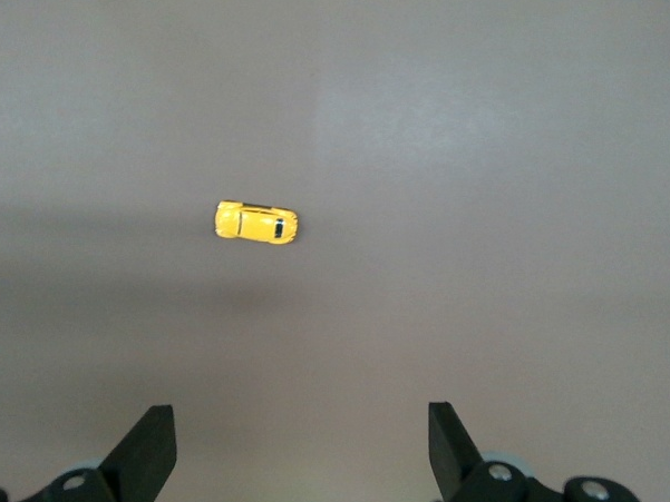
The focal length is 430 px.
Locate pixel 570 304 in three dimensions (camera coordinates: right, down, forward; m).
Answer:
(0.326, 0.074, 0.596)

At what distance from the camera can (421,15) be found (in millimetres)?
525

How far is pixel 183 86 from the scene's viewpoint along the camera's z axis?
0.54 meters

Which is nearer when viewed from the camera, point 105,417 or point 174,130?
point 174,130

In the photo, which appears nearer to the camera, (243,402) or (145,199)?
(145,199)

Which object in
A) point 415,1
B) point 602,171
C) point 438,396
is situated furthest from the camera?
point 438,396

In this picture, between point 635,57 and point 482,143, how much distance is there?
0.21 meters

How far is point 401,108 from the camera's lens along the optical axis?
547 millimetres

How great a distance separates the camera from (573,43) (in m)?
0.53

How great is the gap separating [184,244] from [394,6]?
40.4 cm

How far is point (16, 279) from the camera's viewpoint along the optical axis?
590 millimetres

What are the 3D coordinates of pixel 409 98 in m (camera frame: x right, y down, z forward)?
(0.094, -0.192, 0.544)

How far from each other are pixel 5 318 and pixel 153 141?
1.101ft

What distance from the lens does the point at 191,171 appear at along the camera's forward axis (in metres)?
0.56

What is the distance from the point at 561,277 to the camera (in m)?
0.59

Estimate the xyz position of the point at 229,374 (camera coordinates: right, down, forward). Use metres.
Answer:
(-0.153, 0.178, 0.619)

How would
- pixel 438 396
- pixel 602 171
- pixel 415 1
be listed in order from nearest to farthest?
pixel 415 1, pixel 602 171, pixel 438 396

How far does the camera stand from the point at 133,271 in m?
0.59

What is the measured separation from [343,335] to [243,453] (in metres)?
0.24

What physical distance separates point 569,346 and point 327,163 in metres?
0.43

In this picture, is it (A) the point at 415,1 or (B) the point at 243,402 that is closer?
(A) the point at 415,1

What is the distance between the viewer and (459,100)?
1.786 feet

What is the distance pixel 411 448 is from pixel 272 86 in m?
0.55
